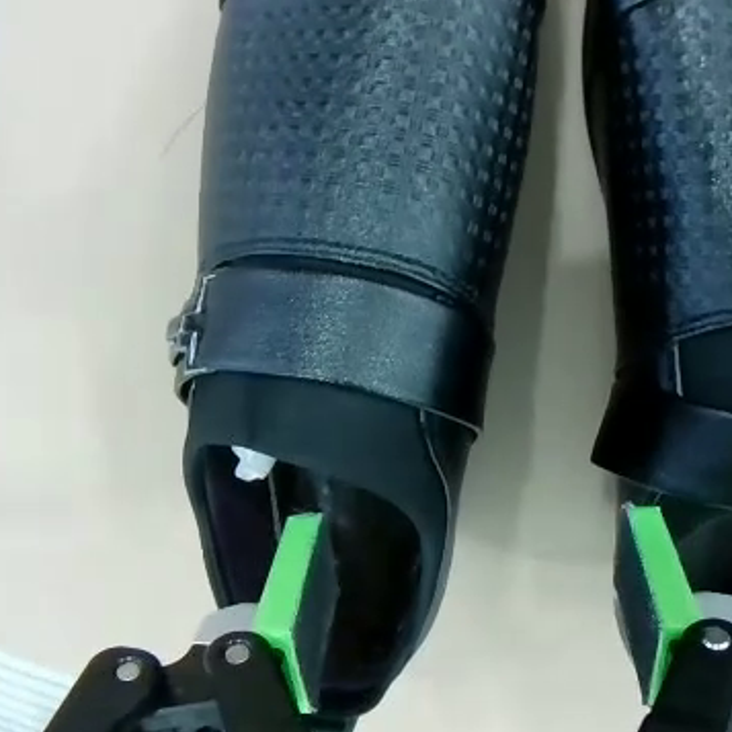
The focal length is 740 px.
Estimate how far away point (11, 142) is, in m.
0.22
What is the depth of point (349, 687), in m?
0.18
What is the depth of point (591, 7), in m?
0.18
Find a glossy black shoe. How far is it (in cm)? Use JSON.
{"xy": [372, 78], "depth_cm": 15.1}
